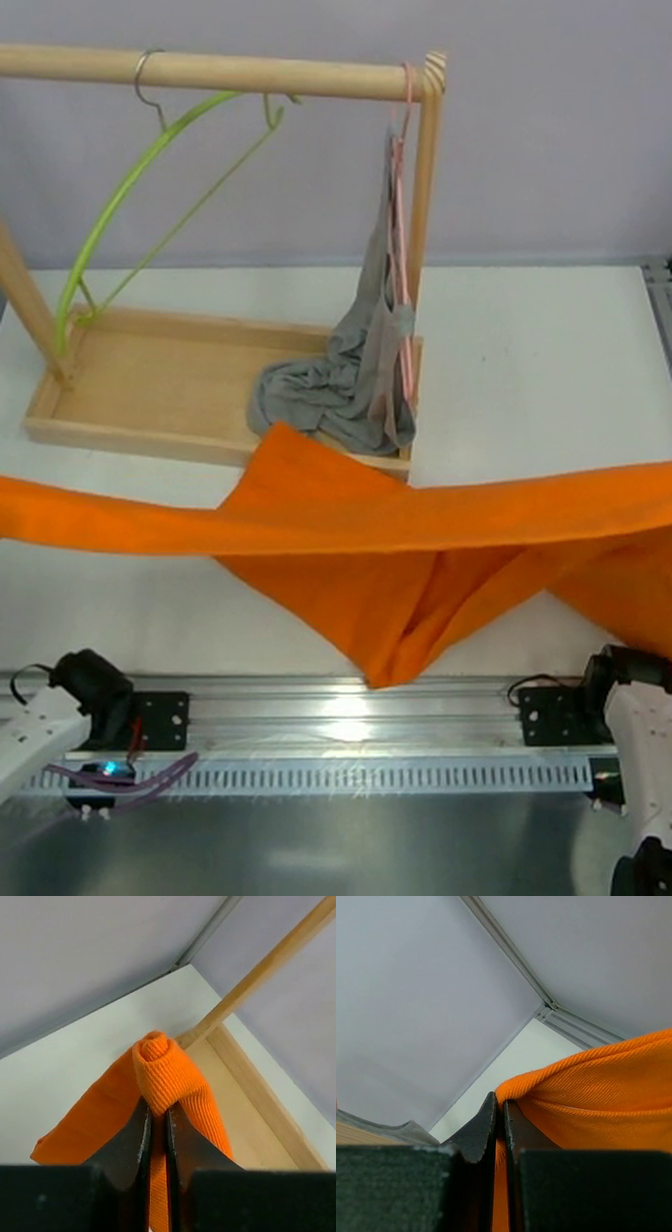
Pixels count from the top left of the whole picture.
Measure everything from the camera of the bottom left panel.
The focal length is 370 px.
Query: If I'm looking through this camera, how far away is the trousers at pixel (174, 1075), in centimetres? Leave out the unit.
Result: 12.6
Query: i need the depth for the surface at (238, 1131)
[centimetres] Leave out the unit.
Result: 67.2
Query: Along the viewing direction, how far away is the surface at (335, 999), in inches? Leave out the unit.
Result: 28.3
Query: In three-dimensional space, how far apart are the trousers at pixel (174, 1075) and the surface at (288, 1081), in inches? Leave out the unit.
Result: 30.0
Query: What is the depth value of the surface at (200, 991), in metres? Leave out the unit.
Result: 0.832
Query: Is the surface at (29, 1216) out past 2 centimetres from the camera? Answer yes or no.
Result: yes
